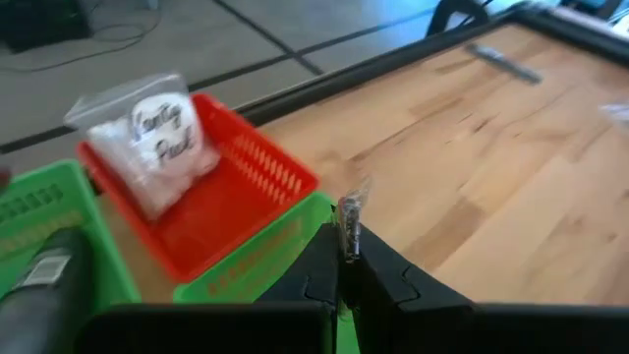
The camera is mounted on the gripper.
From the viewpoint of this shot, is pixel (165, 55) under 5000 millimetres away?
(a) Yes (b) No
-> (a)
From the viewpoint of this shot, is pixel (407, 133) under 200 millimetres away?
(a) No (b) Yes
-> (a)
From the viewpoint of this shot, is pixel (340, 122) under 750 millimetres away?
(a) Yes (b) No
-> (a)
From the viewpoint of this shot, is pixel (519, 75) under 200 millimetres away?
(a) No (b) Yes
-> (a)
From the viewpoint of this shot, is pixel (49, 81) under 900 millimetres away?
(a) Yes (b) No
-> (b)
From the viewpoint of this shot, is pixel (498, 300) under 400 millimetres away?
(a) Yes (b) No
-> (a)
How far is pixel (227, 258) from me, looking through this camera?
(a) 288 millimetres (b) 183 millimetres
-> (b)
What's the as-the-crow-flies distance from pixel (340, 122) to pixel (49, 81)?
(a) 1088 millimetres (b) 2200 millimetres
-> (b)
